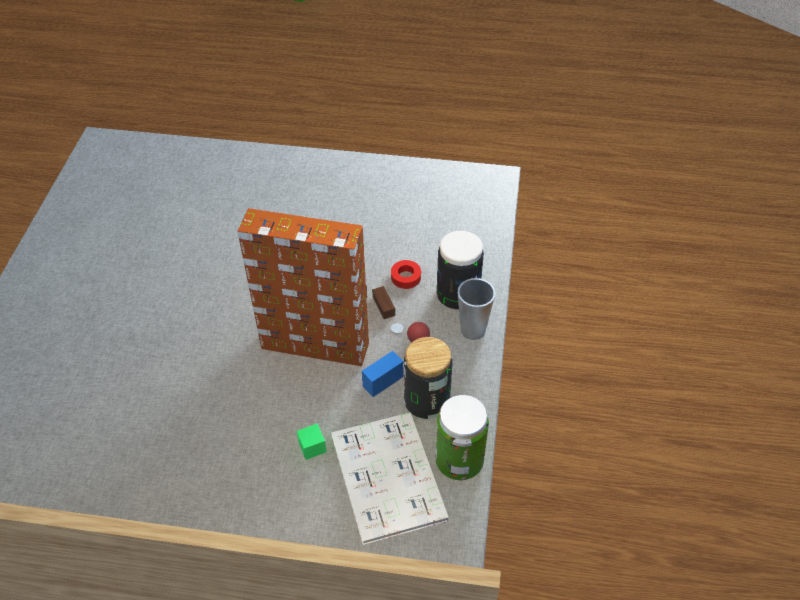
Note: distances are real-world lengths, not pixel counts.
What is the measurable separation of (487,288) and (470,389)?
0.609ft

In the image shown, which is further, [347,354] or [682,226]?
[682,226]

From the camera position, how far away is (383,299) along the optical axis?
5.655 ft

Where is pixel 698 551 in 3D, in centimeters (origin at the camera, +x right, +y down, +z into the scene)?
(77.5, 65.3, 234.9)

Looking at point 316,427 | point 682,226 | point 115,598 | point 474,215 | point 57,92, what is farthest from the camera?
point 57,92

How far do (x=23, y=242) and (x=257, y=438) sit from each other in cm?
70.7

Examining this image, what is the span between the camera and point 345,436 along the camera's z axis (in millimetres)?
1538

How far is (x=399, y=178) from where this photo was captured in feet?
6.49

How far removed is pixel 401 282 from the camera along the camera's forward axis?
69.22 inches

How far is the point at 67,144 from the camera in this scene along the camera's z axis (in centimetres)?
341.5

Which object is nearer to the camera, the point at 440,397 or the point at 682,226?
the point at 440,397

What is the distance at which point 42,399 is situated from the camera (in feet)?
5.28

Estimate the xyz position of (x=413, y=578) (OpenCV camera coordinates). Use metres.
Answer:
(0.015, 0.315, 1.021)

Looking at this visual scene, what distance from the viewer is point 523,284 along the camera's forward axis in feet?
9.67

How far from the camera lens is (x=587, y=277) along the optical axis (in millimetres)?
2965

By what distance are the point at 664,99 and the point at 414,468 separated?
2.54 m

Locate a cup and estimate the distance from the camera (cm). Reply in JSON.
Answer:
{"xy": [475, 314], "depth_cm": 161.9}

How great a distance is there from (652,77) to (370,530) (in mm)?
2781
